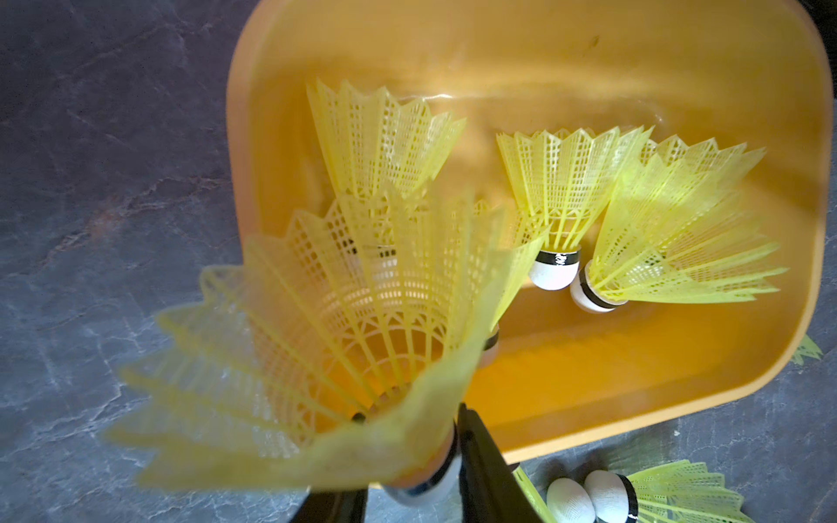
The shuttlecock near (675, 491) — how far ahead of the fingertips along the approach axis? around 4.0 cm
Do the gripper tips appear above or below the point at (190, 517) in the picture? above
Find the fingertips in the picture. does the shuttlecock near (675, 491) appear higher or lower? lower
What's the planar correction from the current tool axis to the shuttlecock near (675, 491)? right 16.4 cm, then down 11.6 cm
